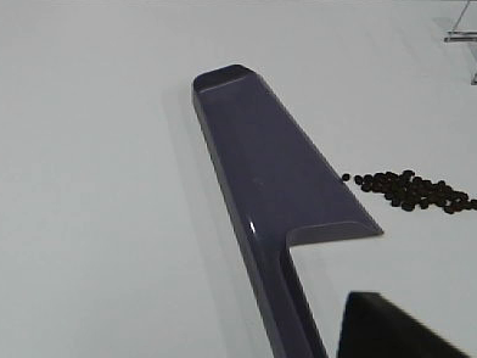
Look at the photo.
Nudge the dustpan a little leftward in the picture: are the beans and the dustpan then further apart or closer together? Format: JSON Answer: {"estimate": "further apart"}
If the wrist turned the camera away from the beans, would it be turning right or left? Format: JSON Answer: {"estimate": "left"}
